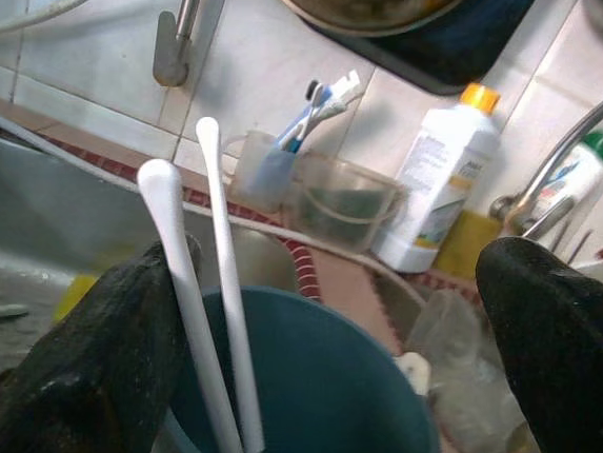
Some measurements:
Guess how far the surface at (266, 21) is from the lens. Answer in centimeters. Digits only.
49.0
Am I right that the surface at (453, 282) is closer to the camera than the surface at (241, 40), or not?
no
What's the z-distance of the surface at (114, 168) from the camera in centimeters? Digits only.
45.6
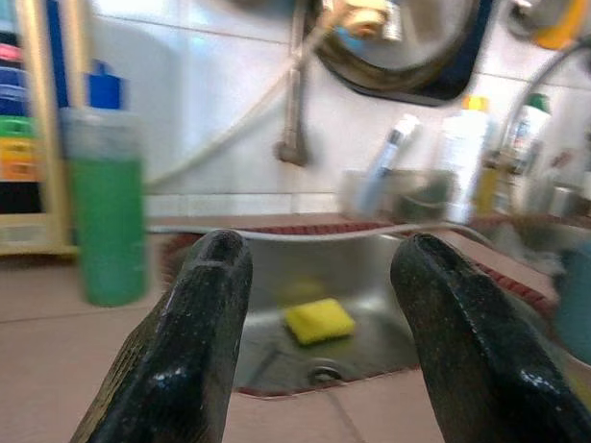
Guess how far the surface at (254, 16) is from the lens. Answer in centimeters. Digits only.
56.9
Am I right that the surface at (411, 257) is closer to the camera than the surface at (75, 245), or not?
yes
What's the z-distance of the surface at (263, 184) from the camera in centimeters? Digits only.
65.2
